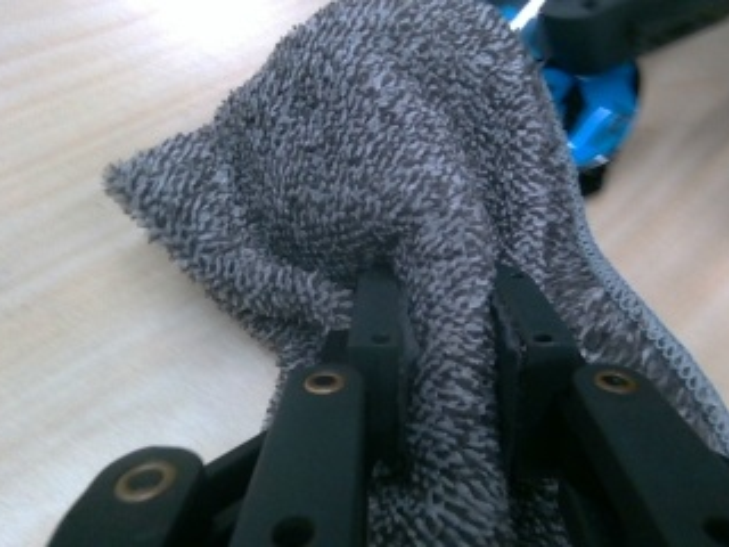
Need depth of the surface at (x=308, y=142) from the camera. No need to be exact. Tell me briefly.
Roughly 9 centimetres from the viewpoint.

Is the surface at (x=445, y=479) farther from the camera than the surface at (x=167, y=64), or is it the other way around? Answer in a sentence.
The surface at (x=167, y=64) is further.

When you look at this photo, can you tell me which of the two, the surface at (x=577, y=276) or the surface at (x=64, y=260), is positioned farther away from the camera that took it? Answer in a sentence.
The surface at (x=64, y=260) is the farther one.

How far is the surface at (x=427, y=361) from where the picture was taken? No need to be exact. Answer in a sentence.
The depth is 8 centimetres.

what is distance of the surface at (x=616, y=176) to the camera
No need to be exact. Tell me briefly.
Somewhere near 15 centimetres.

